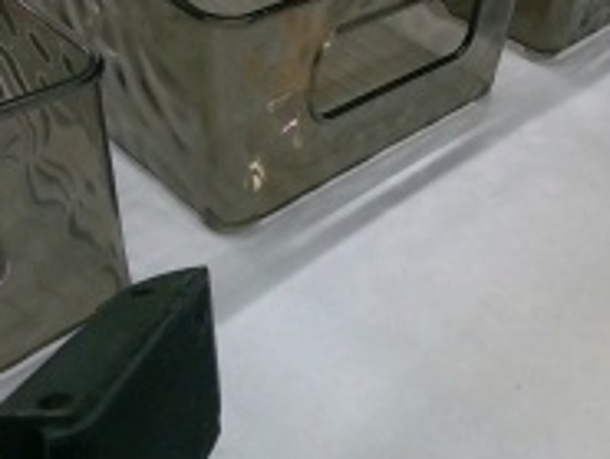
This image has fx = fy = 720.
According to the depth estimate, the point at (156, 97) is 8.9 inches from the camera.
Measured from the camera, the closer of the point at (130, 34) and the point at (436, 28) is the point at (130, 34).
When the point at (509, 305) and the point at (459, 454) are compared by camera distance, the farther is the point at (509, 305).
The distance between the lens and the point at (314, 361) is 8.1 inches.
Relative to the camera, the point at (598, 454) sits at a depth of 7.3 inches.
